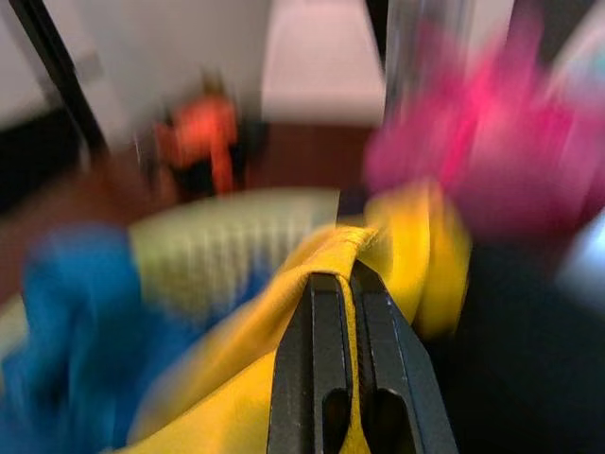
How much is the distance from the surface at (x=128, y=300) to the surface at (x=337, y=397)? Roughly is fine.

15cm

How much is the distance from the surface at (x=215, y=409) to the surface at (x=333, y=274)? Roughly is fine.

4cm

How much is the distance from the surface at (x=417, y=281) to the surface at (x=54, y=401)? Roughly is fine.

16cm

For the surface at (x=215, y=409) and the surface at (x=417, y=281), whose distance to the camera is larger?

the surface at (x=417, y=281)

